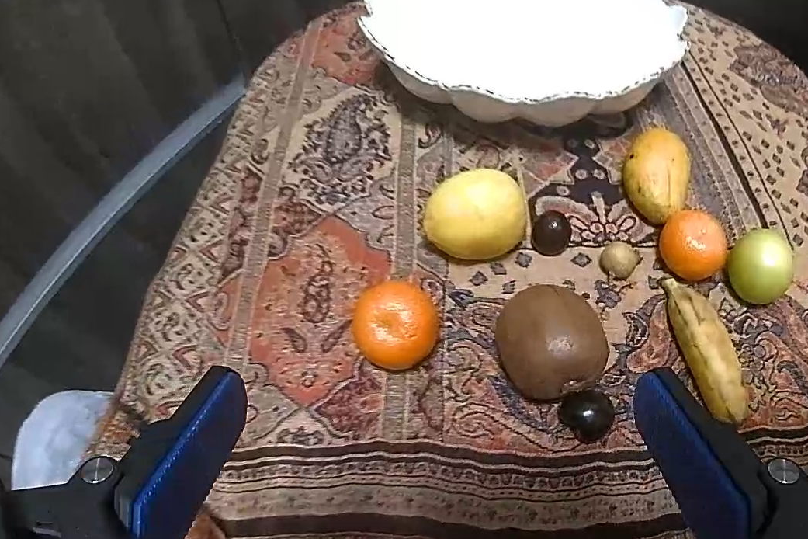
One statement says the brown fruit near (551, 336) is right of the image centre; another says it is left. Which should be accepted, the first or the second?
the first
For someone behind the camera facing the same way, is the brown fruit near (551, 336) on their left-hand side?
no
